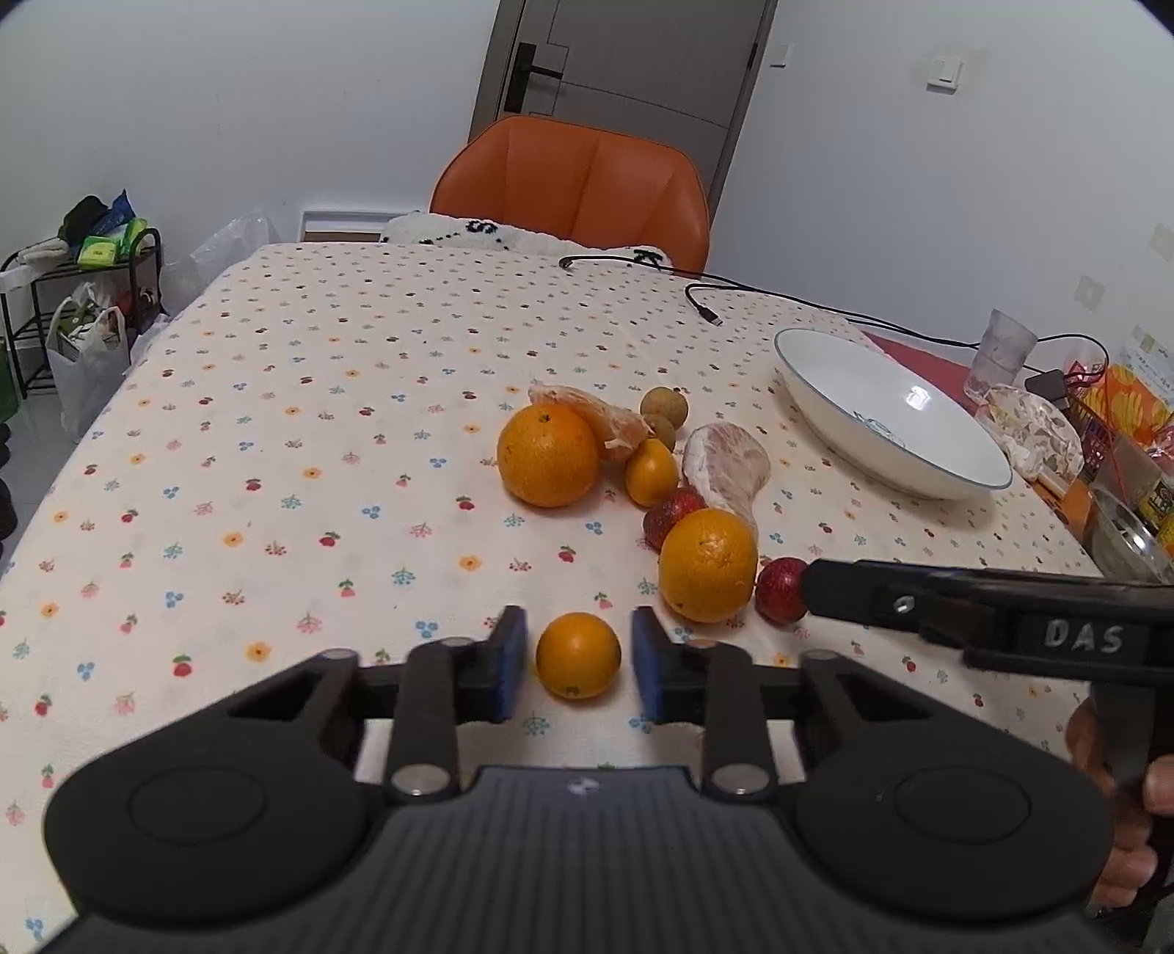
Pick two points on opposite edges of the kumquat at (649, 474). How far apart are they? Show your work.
Real size ≈ 2.6 cm
Edge pixels: (629, 495), (671, 453)
Size in the image = sqrt((671 - 629)^2 + (495 - 453)^2) = 59 px
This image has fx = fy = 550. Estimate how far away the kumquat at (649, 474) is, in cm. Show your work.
Distance from the camera = focal length * real size / size in the image = 550 * 2.6 / 59 = 24.2 cm
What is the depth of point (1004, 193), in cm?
72.2
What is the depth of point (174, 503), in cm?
17.1
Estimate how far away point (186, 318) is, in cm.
28.3
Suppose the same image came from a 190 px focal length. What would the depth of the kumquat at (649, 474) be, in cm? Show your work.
Distance from the camera = focal length * real size / size in the image = 190 * 2.6 / 59 = 8.4 cm
